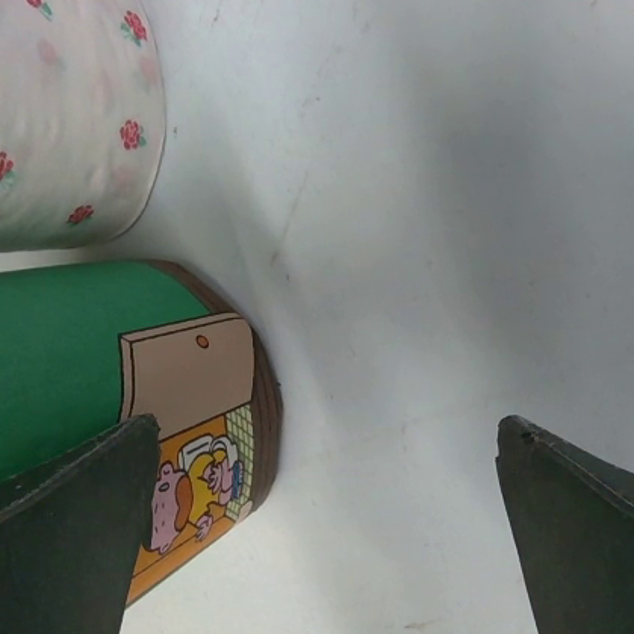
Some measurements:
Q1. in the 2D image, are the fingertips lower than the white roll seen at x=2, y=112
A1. yes

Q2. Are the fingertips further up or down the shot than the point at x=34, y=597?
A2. up

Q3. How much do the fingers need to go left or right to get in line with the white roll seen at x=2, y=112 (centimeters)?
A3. 8 cm left

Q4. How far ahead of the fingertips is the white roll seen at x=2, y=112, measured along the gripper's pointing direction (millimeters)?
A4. 64 mm

